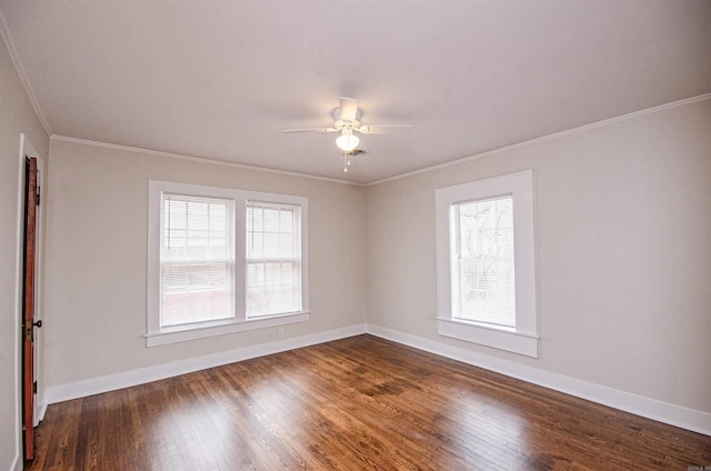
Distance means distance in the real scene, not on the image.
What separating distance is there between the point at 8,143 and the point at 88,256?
1872 mm

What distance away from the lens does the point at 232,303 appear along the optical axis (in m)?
4.48

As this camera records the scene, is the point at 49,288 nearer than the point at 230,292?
Yes

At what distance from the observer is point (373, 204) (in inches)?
227

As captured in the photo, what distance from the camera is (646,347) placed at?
292 cm

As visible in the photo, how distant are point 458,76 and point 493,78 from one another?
25 cm

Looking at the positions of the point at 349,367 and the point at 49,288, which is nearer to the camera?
the point at 49,288

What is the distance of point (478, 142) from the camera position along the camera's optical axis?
3.71 m

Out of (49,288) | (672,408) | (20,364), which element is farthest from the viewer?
(49,288)

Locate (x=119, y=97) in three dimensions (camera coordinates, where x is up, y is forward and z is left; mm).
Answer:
(1019, 2543, 1739)

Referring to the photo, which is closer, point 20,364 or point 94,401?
point 20,364

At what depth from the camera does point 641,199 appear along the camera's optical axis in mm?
2959

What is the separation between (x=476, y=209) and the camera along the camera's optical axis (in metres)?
4.30

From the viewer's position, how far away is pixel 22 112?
2303mm

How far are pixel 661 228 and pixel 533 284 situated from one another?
118 cm

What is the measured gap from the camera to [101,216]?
142 inches

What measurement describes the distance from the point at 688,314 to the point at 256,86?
3.71 metres

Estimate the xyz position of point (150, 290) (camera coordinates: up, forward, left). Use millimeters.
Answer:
(-614, 3854, 2287)

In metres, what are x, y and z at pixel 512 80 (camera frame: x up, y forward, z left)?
(1.05, 2.34, -1.06)

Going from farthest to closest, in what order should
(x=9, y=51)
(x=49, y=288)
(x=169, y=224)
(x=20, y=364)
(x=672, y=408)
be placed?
(x=169, y=224) > (x=49, y=288) > (x=672, y=408) > (x=20, y=364) > (x=9, y=51)

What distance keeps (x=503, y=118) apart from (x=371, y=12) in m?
1.83

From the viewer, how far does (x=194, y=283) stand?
4.23 meters

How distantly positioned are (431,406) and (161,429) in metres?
2.28
